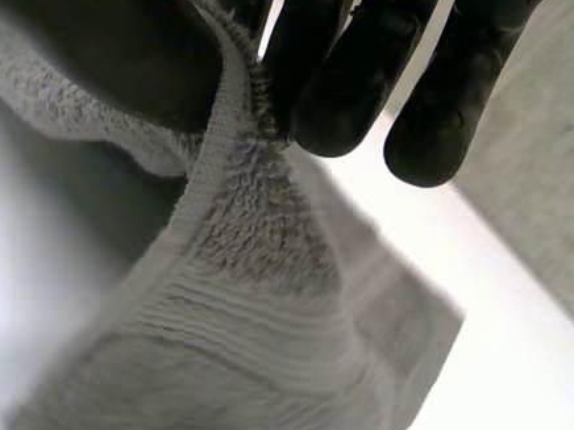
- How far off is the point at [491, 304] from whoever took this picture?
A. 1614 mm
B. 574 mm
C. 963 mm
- B
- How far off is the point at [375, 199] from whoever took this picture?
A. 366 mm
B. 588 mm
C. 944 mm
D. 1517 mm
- B
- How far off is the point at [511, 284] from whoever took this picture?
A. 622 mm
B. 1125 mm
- A
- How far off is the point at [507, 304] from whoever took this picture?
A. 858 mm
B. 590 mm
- B
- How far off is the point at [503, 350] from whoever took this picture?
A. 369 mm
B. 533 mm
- B
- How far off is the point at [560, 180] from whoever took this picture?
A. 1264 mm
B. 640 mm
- B
